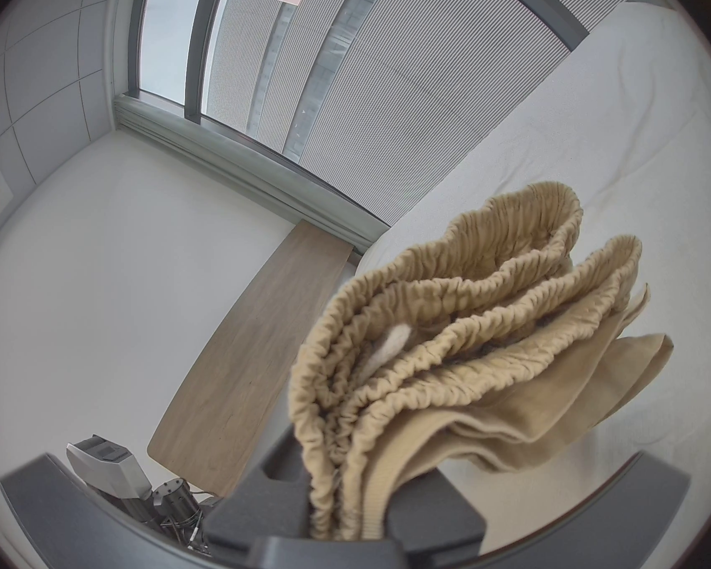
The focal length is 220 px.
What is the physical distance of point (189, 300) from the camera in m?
0.89

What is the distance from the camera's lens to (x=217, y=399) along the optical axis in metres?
0.73

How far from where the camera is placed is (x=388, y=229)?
1.24 meters

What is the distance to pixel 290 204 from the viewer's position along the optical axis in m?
1.23

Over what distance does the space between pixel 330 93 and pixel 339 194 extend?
56.1 cm

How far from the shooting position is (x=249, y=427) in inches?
28.70

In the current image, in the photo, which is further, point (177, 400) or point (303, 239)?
point (303, 239)

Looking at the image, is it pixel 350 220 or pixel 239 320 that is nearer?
pixel 239 320

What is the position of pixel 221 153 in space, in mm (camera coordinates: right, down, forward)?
(-790, -788, 1040)

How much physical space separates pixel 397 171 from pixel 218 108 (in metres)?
1.25

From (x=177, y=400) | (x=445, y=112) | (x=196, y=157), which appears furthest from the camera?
(x=196, y=157)

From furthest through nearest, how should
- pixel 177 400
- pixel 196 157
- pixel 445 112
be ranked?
pixel 196 157, pixel 445 112, pixel 177 400

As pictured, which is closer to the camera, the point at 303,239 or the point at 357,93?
the point at 357,93

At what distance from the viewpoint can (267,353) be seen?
0.91 metres

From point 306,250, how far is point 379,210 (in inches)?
19.57

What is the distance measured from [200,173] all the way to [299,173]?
0.78 meters

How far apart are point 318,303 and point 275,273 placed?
0.28 m

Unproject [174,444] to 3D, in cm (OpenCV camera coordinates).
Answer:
(-71.5, 64.1, 56.5)

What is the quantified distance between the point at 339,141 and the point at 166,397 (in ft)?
4.86

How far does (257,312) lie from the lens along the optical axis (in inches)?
38.28

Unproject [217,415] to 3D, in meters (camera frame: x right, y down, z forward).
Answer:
(-0.560, 0.538, 0.698)

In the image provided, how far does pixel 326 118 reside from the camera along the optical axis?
946mm

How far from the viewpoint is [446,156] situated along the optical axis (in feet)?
2.97
